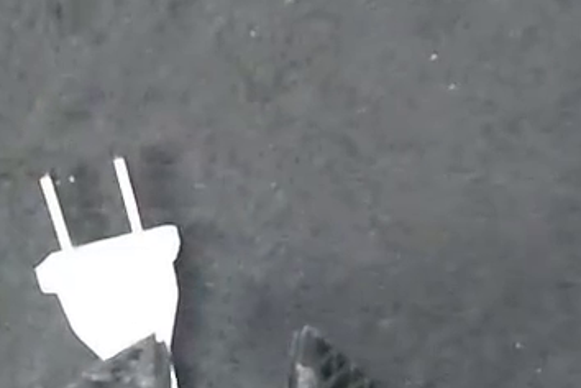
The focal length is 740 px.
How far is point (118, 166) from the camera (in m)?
0.13
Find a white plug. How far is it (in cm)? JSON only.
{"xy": [114, 285], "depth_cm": 13.6}
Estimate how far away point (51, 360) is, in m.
0.14
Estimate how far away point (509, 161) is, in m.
0.13
